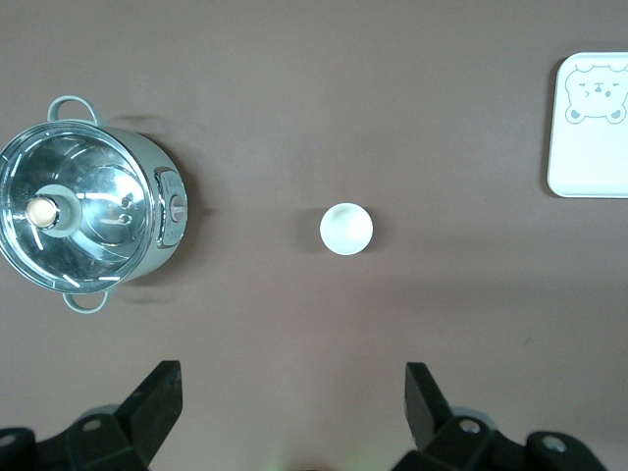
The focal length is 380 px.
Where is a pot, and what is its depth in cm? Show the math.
Pixel: (94, 198)
Opposite edges: (18, 271), (149, 140)
Apparent size = sqrt((149 - 18)**2 + (271 - 140)**2) = 185 px
Physical size ~ 26.5 cm
Depth = focal length * physical size / apparent size = 380 * 26.5 / 185 = 54.4 cm
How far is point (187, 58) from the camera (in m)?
0.619
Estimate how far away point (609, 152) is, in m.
0.600
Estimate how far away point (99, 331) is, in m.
0.693
